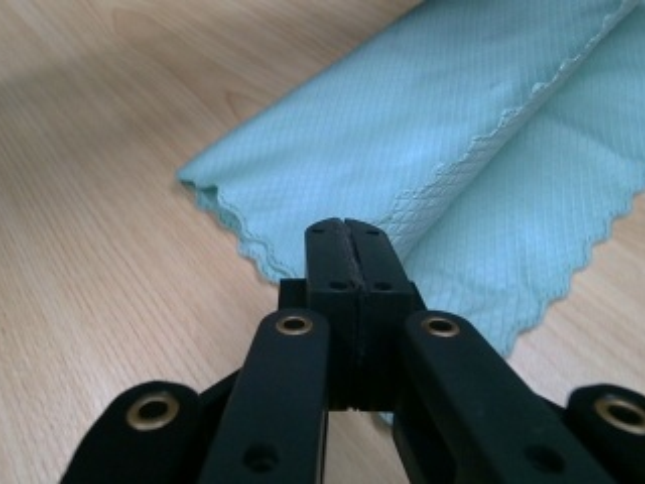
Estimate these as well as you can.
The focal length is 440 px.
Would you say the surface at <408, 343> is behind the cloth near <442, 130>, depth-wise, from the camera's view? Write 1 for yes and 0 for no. 0
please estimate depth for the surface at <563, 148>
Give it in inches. 6.5 in
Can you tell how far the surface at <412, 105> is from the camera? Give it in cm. 18.1 cm
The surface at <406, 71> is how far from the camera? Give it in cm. 19.5 cm
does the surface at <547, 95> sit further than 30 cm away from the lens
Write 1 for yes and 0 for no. 0
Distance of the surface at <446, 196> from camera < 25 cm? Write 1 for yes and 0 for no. 1
